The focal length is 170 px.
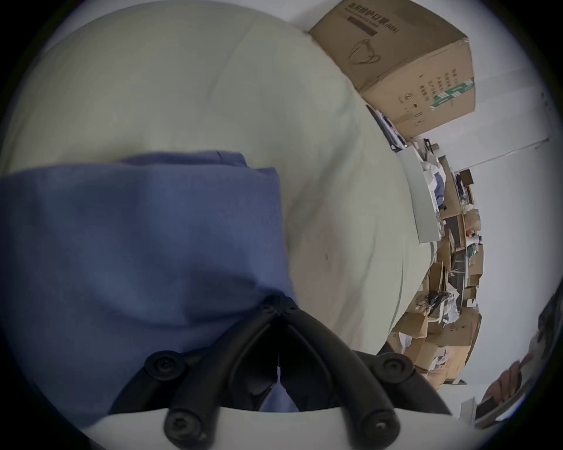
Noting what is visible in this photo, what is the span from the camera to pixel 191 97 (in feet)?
0.336

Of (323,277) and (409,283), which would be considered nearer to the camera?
(323,277)

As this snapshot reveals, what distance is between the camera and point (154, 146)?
0.088 meters

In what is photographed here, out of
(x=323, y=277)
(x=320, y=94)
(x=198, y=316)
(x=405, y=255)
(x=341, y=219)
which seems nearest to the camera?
(x=198, y=316)

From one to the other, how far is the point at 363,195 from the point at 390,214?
0.098 metres

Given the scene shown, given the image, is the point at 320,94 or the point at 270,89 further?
the point at 320,94

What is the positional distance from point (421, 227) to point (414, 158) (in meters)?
0.199

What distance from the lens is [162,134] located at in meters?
0.090

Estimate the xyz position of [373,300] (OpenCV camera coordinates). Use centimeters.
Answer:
(12.5, 10.2, 19.1)

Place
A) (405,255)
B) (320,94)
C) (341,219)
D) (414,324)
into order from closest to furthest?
(341,219) < (320,94) < (405,255) < (414,324)

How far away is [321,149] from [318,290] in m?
0.150

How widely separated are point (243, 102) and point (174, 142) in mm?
78

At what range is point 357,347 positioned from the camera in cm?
16.5

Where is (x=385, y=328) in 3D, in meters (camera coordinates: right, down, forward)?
(0.173, 0.172, 0.207)

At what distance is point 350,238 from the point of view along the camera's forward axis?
6.88 inches

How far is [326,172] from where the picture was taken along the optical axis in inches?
6.69

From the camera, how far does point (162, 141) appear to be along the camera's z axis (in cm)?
9.2

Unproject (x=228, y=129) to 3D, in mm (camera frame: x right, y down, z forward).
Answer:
(-46, -82, 122)

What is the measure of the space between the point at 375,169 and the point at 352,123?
0.309 feet

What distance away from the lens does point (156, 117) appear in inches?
3.35

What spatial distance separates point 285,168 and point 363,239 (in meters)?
0.127

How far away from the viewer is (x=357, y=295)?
0.171 meters
